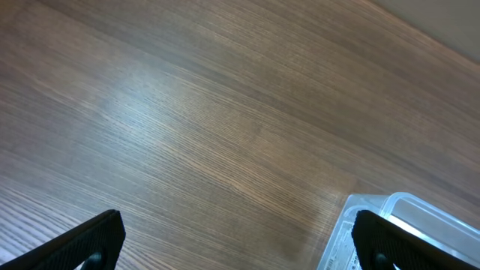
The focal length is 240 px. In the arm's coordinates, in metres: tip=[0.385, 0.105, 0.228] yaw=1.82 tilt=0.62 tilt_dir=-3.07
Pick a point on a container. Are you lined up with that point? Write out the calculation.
Container: pixel (402, 216)
Spot straight below the gripper: (216, 186)
Error right in the image ≈ 0.280 m
Error up in the image ≈ -0.042 m
Image right, in the arm's axes = (cos(yaw), sin(yaw)) = (cos(1.82), sin(1.82)) = (-0.247, 0.969)
Image up, in the arm's axes = (-sin(yaw), cos(yaw)) = (-0.969, -0.247)
Move = error right × image right + error up × image up = 0.280 × (-0.247, 0.969) + (-0.042) × (-0.969, -0.247) = (-0.028, 0.282) m
Goal = tip + move = (0.385, 0.105) + (-0.028, 0.282) = (0.357, 0.387) m
Length of the move = √((-0.028)² + 0.282²) = 0.283 m
Lined up (within 0.02 m)? 0.283 ≥ 0.02, so no
